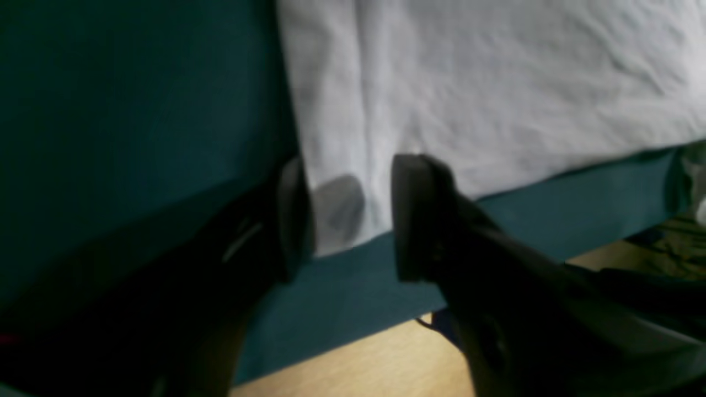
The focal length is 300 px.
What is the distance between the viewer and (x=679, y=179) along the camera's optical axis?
0.266 m

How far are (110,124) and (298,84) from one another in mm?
57

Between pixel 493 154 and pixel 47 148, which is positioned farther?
pixel 493 154

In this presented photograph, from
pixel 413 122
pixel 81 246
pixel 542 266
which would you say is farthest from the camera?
pixel 413 122

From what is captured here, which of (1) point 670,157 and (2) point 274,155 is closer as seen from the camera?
(2) point 274,155

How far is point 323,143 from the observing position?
0.112m

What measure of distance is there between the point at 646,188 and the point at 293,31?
0.296 metres

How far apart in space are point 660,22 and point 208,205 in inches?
12.16

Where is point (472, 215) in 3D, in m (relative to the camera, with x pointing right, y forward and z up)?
(0.030, 0.078, -0.004)

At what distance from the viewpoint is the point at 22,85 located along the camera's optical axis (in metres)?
0.075

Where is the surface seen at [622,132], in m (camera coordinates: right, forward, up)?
(0.182, 0.204, 0.048)

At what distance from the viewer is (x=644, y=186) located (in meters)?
0.239

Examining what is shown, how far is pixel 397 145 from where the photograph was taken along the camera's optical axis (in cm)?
12.8

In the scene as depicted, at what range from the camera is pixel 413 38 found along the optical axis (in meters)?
0.122

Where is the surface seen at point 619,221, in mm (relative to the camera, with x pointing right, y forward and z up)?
(203, 231, -15)

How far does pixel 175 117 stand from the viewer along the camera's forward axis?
9.1cm

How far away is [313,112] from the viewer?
0.109m

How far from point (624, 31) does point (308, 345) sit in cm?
26.2

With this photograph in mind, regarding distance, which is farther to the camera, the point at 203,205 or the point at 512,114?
the point at 512,114

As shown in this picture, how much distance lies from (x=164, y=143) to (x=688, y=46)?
0.362 meters

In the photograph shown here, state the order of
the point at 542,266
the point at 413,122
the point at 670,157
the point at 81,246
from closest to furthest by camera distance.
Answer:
the point at 542,266 → the point at 81,246 → the point at 413,122 → the point at 670,157

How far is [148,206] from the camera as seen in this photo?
9.2 cm

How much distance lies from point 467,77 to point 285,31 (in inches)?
3.30
